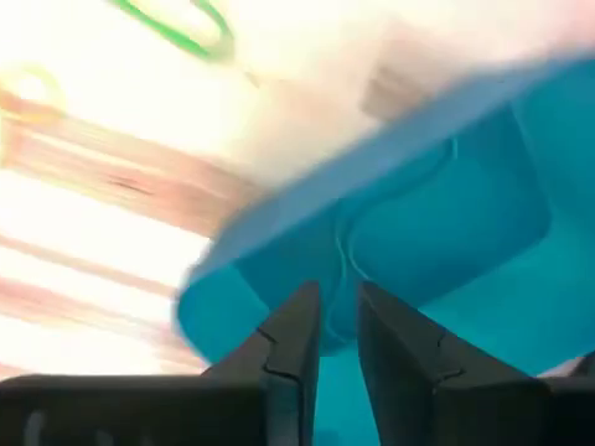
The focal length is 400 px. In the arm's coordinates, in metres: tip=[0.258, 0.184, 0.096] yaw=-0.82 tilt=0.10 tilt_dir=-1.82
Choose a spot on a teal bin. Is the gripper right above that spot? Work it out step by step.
Teal bin: pixel (487, 208)
Spot straight below the gripper: (315, 195)
Offset right in the picture ≈ 0.098 m
Offset up in the picture ≈ -0.022 m
Picture right, in the arm's axes = (cos(yaw), sin(yaw)) = (cos(-0.82), sin(-0.82)) = (0.682, -0.731)
Picture up, in the arm's axes = (-sin(yaw), cos(yaw)) = (0.731, 0.682)
Move = offset right × picture right + offset up × picture up = 0.098 × (0.682, -0.731) + (-0.022) × (0.731, 0.682) = (0.051, -0.087) m
Target = tip + move = (0.258, 0.184) + (0.051, -0.087) = (0.309, 0.097) m
Distance to move = √(0.051² + (-0.087)²) = 0.101 m
Lined up (within 0.02 m)? 0.101 ≥ 0.02, so no
